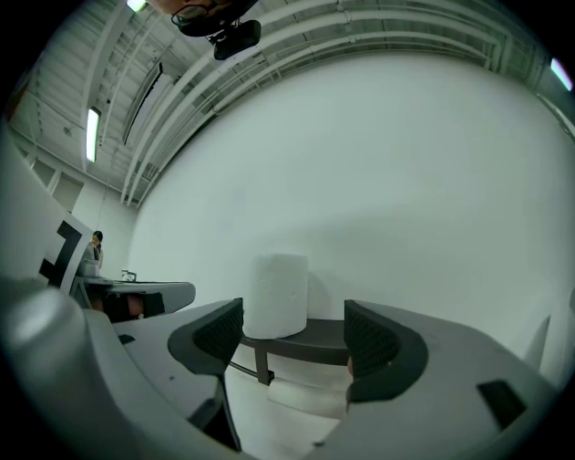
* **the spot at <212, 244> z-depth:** 43.2 cm
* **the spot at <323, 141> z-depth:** 35.6 cm
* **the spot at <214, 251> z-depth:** 41.6 cm
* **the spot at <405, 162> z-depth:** 23.0 cm
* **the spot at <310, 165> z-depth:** 34.7 cm
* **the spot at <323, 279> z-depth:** 24.2 cm
